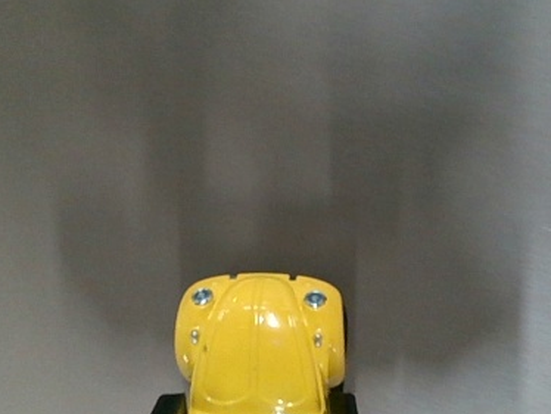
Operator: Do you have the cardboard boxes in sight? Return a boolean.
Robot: False
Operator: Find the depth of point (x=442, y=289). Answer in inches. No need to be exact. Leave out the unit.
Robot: 6
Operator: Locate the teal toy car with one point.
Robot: Not in view
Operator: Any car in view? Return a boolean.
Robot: True
